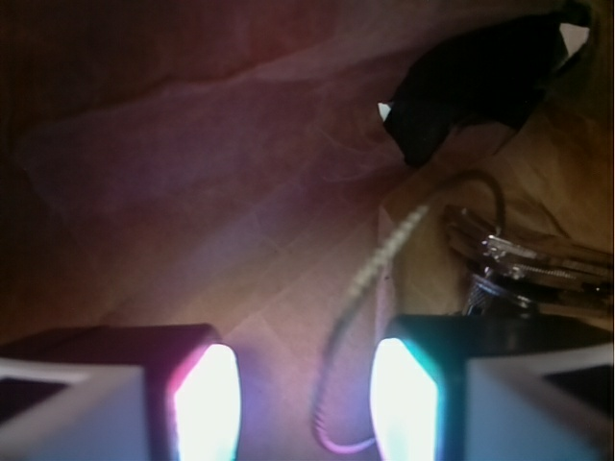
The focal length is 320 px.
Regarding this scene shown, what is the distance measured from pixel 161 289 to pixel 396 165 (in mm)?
71

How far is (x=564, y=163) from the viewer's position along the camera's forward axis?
0.073 m

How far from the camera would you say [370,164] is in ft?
0.298

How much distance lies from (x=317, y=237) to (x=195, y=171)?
34 millimetres

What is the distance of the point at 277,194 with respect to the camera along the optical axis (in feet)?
0.274

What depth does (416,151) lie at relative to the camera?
88 mm

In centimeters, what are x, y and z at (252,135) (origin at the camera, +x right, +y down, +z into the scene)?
(-1.0, -2.4, 7.6)

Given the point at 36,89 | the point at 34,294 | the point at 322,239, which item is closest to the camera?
the point at 36,89

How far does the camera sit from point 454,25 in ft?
0.133

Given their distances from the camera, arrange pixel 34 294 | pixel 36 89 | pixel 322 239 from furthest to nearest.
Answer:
pixel 322 239, pixel 34 294, pixel 36 89

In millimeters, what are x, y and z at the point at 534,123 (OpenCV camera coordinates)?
(58, -27, 71)

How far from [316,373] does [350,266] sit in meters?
0.026

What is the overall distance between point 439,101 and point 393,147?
17 mm

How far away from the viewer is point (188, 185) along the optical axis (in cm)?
7.3

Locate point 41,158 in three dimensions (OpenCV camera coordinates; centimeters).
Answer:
(-4.3, -1.3, 5.1)

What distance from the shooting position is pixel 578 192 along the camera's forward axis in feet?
0.240

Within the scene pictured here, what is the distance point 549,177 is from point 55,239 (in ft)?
0.374

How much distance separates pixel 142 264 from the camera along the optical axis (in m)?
0.071

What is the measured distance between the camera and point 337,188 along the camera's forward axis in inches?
3.49

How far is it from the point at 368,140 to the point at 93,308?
8.2 centimetres

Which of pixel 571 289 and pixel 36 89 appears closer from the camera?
pixel 36 89

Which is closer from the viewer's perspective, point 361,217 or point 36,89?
point 36,89

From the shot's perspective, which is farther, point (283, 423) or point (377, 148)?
point (377, 148)
